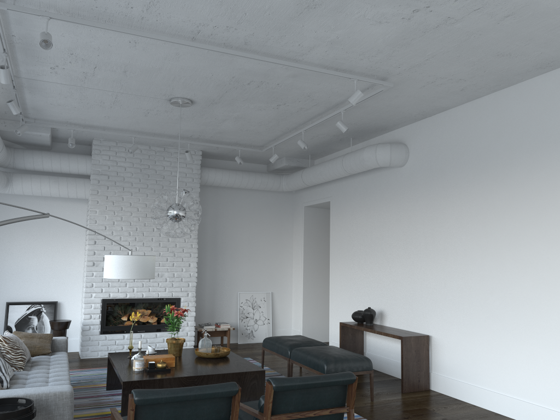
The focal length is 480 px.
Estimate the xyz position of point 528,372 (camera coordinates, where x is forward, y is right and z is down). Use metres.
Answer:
(4.48, 2.29, 1.50)

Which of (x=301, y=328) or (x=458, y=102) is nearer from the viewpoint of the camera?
(x=458, y=102)

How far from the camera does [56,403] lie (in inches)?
128

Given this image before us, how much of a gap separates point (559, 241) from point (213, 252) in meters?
5.57

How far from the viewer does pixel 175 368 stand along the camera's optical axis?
463cm

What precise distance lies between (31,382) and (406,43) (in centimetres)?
417

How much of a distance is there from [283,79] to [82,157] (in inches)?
156

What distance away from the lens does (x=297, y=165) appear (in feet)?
27.6

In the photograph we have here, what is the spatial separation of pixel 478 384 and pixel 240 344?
4394 millimetres

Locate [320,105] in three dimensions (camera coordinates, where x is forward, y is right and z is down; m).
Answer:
(5.57, 0.47, -1.20)

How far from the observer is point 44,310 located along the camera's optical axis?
23.8 ft

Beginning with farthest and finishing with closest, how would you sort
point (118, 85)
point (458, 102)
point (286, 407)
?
point (458, 102)
point (118, 85)
point (286, 407)

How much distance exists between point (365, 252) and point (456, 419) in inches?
111

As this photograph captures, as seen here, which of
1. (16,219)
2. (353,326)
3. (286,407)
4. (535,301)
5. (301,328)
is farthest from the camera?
(301,328)

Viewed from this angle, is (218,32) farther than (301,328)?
No

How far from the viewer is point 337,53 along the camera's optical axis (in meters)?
4.17

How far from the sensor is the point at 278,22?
3.65 m

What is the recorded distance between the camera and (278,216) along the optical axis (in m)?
9.05

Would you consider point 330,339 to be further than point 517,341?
Yes

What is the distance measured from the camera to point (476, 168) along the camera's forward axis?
205 inches

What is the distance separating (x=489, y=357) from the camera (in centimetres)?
489

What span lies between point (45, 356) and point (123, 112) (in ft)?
9.59

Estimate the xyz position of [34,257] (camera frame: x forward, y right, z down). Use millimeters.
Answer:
(7317, -3709, 714)
